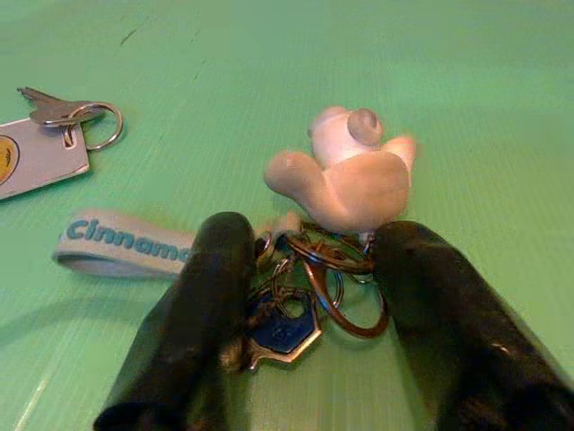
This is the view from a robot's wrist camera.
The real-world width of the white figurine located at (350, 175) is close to 3.2 cm.
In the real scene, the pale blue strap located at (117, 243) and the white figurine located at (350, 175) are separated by 6.4 cm, point to point.
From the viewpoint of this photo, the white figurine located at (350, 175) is 9.2 cm away.
